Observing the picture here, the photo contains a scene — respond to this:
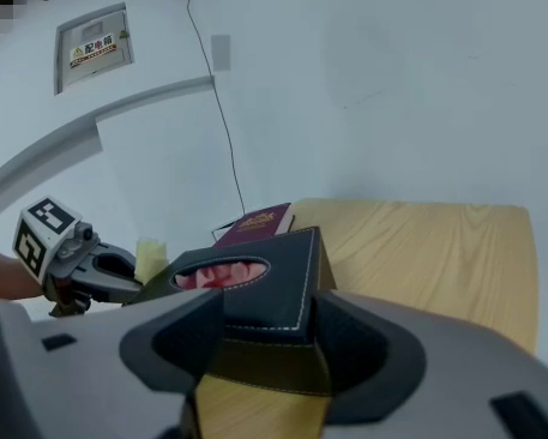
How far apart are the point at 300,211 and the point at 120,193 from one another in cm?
86.2

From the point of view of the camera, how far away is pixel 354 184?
0.510m

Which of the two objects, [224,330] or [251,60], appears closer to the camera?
[224,330]

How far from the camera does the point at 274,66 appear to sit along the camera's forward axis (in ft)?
1.774

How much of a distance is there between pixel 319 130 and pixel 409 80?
11.97 inches

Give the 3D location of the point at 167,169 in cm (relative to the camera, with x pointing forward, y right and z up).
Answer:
(80.4, -53.9, 24.4)

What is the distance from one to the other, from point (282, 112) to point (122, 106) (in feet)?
2.616

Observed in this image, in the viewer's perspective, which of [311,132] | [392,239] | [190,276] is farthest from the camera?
[311,132]

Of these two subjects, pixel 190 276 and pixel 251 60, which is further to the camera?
pixel 251 60

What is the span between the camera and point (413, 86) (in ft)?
0.843

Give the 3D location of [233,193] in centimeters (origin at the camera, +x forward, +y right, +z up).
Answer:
(98.8, -22.8, 14.3)

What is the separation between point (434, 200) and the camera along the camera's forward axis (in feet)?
1.068

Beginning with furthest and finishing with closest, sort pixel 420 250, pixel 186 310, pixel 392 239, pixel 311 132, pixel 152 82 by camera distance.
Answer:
pixel 152 82, pixel 311 132, pixel 392 239, pixel 420 250, pixel 186 310

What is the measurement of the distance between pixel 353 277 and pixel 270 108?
0.709 meters

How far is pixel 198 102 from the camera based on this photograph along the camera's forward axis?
0.800m

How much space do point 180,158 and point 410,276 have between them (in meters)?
0.980

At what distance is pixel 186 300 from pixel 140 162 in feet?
3.120

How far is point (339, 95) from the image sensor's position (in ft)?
1.349

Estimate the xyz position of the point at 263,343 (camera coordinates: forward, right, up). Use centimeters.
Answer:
(9.2, -0.5, -6.9)

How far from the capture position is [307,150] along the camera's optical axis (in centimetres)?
61.4

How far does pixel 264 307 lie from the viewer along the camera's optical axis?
4.15 inches

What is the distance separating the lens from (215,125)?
2.842 feet

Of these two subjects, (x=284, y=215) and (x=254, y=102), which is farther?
(x=254, y=102)
